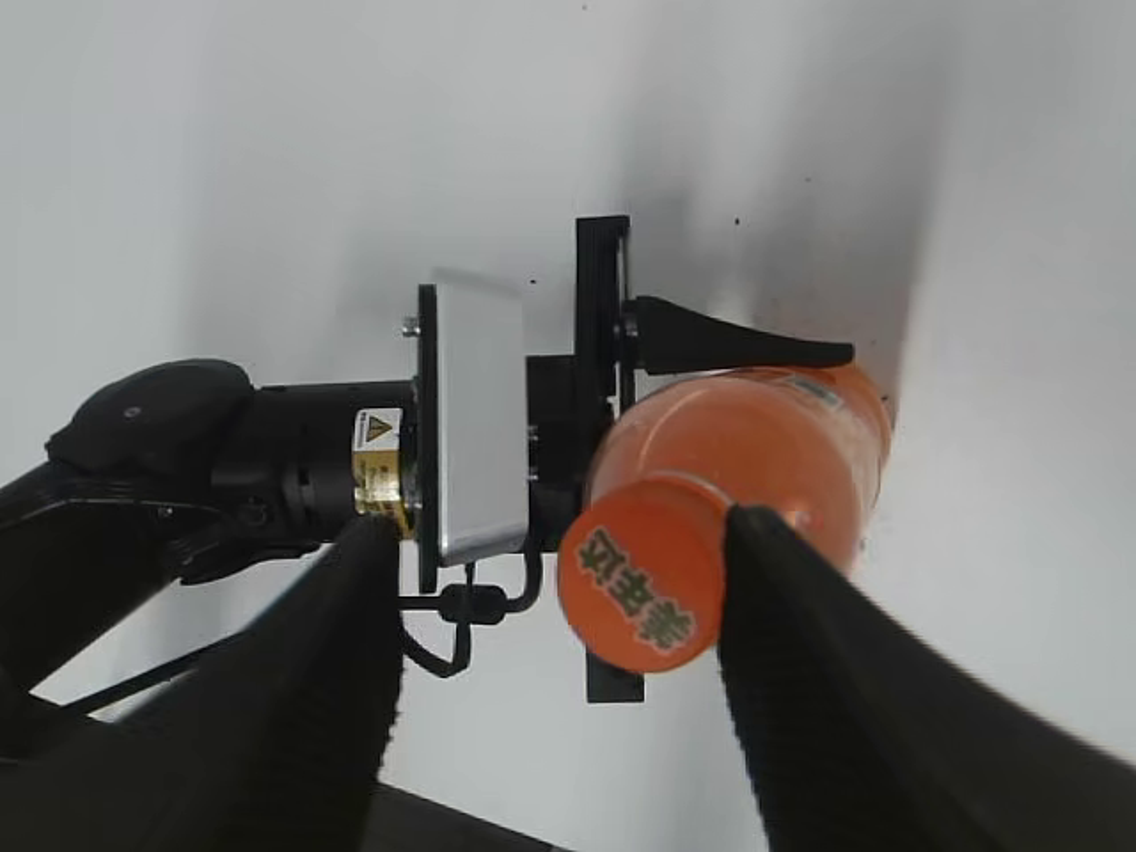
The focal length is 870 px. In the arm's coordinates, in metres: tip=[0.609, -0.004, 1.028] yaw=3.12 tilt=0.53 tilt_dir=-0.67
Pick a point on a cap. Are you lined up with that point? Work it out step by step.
Cap: at (645, 568)
Spot straight below the gripper: (622, 534)
Offset right in the picture ≈ 0.004 m
Offset up in the picture ≈ -0.005 m
Picture right, in the arm's axes = (cos(yaw), sin(yaw)) = (cos(3.12), sin(3.12)) = (-1.000, 0.022)
Picture up, in the arm's axes = (-sin(yaw), cos(yaw)) = (-0.022, -1.000)
Move = offset right · picture right + offset up · picture up = 0.004 · (-1.000, 0.022) + (-0.005) · (-0.022, -1.000) = (-0.004, 0.005) m
Target = tip + move = (0.609, -0.004) + (-0.004, 0.005) = (0.605, 0.001) m
Length of the move = √((-0.004)² + 0.005²) = 0.006 m
Lined up (within 0.02 m)? 0.006 < 0.02, so yes
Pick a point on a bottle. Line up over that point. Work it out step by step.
Bottle: at (783, 444)
Spot straight below the gripper: (622, 534)
Offset right in the picture ≈ 0.019 m
Offset up in the picture ≈ 0.009 m
Picture right, in the arm's axes = (cos(yaw), sin(yaw)) = (cos(3.12), sin(3.12)) = (-1.000, 0.022)
Picture up, in the arm's axes = (-sin(yaw), cos(yaw)) = (-0.022, -1.000)
Move = offset right · picture right + offset up · picture up = 0.019 · (-1.000, 0.022) + 0.009 · (-0.022, -1.000) = (-0.019, -0.009) m
Target = tip + move = (0.609, -0.004) + (-0.019, -0.009) = (0.590, -0.013) m
Length of the move = √((-0.019)² + (-0.009)²) = 0.021 m
Lined up before the move (within 0.02 m)? 0.021 ≥ 0.02, so no
